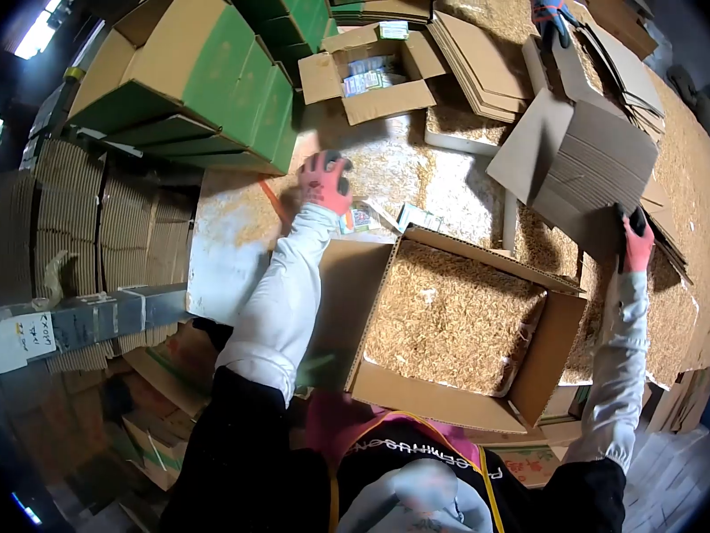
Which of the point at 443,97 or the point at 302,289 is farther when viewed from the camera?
the point at 443,97

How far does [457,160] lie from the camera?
21.49 inches

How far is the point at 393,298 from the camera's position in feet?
1.209

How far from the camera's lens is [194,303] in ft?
2.102

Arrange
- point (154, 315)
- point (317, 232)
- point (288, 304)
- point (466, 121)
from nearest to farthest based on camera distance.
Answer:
point (288, 304) < point (317, 232) < point (466, 121) < point (154, 315)

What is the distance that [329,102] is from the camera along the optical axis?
22.24 inches

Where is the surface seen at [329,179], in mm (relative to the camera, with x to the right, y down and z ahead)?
(-40, -135, 410)

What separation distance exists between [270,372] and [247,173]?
1.637ft

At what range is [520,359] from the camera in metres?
0.343

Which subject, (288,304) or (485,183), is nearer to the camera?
(288,304)

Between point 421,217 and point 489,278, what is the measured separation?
0.241 metres

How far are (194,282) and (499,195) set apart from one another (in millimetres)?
790

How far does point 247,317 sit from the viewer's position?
1.021 ft

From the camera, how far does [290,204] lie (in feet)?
2.044

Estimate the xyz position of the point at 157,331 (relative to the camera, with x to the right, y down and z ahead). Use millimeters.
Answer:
(-666, 221, 721)

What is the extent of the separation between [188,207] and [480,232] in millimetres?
846

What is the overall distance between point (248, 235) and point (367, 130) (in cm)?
37.0

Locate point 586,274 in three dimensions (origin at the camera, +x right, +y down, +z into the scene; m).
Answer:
(0.502, 0.021, 0.433)

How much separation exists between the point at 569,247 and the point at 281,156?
0.649m

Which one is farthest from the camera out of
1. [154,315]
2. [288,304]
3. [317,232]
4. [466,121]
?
[154,315]

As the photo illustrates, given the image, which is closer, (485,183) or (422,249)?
(422,249)

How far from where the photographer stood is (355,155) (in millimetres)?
574

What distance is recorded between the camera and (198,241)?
635 millimetres
